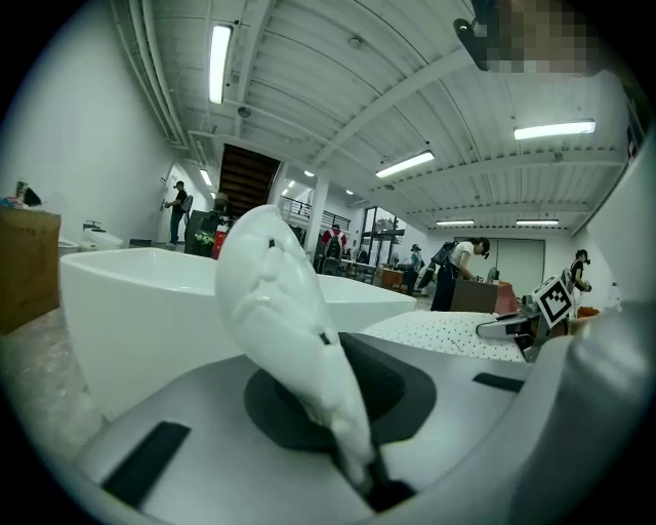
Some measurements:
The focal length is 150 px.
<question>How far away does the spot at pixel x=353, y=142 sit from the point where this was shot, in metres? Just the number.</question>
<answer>2.42</answer>
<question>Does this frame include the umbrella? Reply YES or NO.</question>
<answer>NO</answer>
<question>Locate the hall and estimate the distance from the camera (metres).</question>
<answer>x=456, y=271, 1.61 m</answer>
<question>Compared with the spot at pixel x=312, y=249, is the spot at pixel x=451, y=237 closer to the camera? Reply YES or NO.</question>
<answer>NO</answer>
